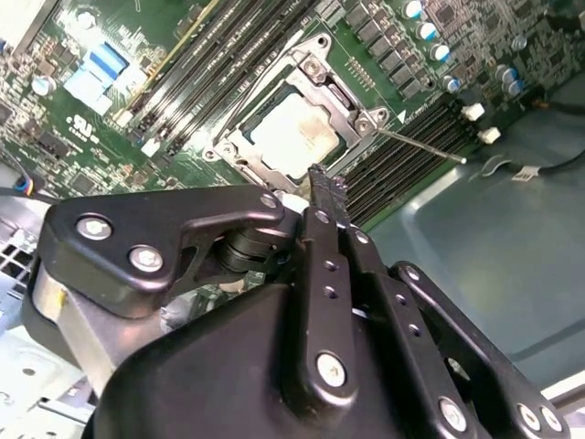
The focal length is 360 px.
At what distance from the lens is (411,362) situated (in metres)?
0.072

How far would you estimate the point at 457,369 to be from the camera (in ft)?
0.327

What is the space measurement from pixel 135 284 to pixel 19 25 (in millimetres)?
189

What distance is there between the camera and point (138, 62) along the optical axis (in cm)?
19.8

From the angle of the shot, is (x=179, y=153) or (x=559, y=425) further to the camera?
(x=179, y=153)

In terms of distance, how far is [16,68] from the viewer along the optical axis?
0.644 ft

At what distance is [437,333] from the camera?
0.339ft

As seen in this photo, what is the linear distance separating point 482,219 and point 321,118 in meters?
0.108

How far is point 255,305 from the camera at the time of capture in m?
0.078

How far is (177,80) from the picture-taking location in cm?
20.1

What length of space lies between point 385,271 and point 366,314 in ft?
0.073

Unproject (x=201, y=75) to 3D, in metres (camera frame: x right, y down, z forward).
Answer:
(-0.050, -0.079, 0.200)

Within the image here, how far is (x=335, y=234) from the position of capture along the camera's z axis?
114mm

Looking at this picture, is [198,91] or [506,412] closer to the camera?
[506,412]

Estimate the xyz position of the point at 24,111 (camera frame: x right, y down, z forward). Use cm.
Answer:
(-15.5, -6.2, 20.8)

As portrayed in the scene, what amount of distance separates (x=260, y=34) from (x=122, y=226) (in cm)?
15.5

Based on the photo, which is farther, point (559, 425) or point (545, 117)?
point (545, 117)
